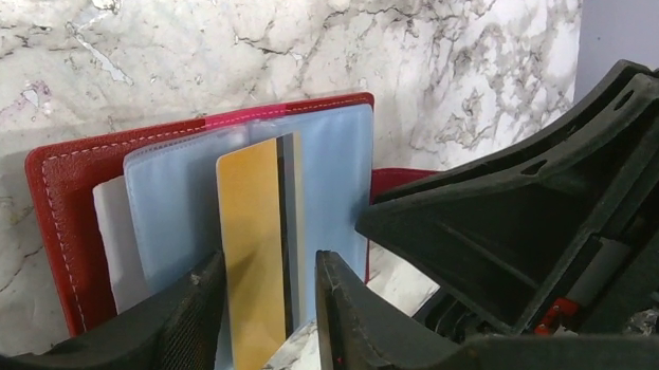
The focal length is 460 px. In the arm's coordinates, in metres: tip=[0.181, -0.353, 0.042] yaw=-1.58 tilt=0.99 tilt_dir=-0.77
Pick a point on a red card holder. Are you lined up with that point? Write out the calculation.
Red card holder: pixel (74, 165)
Spot straight below the gripper: (244, 252)
Error right in the image ≈ -0.051 m
Error up in the image ≈ 0.036 m
Image right, in the arm's axes = (cos(yaw), sin(yaw)) = (cos(-1.58), sin(-1.58)) = (-0.009, -1.000)
Image up, in the arm's axes = (-sin(yaw), cos(yaw)) = (1.000, -0.009)
Move = error right × image right + error up × image up = -0.051 × (-0.009, -1.000) + 0.036 × (1.000, -0.009) = (0.036, 0.051) m
Goal = tip + move = (0.181, -0.353) + (0.036, 0.051) = (0.217, -0.302) m
Length of the move = √(0.036² + 0.051²) = 0.062 m
Lined up (within 0.02 m)? 0.062 ≥ 0.02, so no
